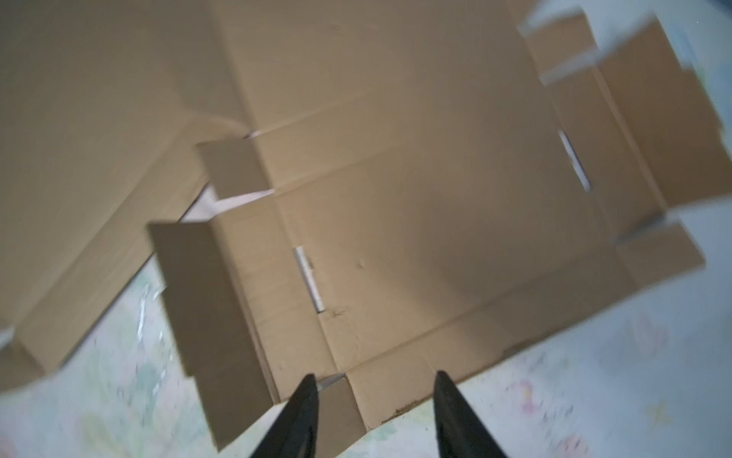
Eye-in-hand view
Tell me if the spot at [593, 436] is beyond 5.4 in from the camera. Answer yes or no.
Yes
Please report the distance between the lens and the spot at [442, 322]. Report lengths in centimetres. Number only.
23.0
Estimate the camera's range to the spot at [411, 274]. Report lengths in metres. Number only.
0.232
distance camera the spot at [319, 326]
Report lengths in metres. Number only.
0.224
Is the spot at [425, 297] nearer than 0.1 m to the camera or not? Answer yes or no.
No
